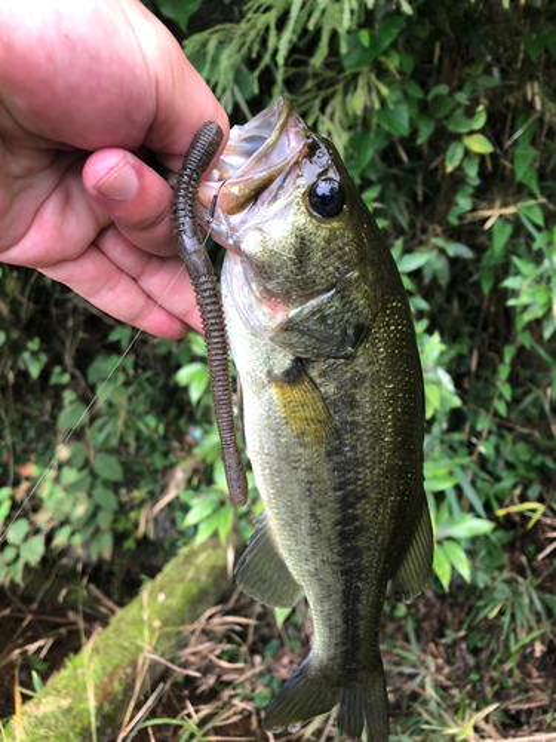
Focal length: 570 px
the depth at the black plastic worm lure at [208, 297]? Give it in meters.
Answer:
0.175
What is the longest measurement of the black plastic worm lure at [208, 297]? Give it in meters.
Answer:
0.113
